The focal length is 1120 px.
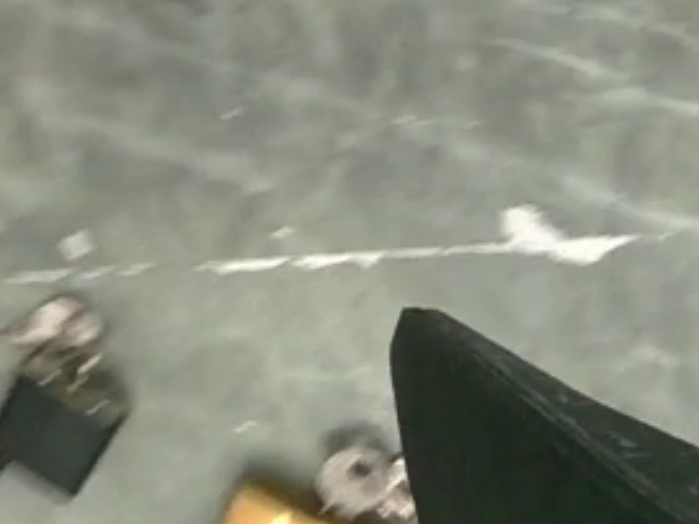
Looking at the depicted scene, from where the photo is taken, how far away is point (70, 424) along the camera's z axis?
313 millimetres

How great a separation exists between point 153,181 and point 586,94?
0.389 feet

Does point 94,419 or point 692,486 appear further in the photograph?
point 94,419

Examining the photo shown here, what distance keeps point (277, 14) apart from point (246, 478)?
136 mm

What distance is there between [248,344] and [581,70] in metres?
0.117

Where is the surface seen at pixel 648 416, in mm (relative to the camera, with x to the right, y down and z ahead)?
(78, 41, 324)

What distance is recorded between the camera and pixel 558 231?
1.030 ft

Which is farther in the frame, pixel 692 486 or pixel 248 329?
pixel 248 329

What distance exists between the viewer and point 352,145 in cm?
31.1

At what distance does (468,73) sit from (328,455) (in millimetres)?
115

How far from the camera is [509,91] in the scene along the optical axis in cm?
30.6

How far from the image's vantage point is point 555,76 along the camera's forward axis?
30.5cm

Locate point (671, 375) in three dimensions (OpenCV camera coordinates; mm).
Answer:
(83, 30, 321)

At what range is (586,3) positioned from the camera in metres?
0.300

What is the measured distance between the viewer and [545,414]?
109 millimetres

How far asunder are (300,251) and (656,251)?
93 millimetres

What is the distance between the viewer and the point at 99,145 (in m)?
0.315

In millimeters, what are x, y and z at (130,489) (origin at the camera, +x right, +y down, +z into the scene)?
(-67, 69, 338)

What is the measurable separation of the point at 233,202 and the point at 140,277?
3.6 cm

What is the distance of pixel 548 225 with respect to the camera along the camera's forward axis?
314 millimetres
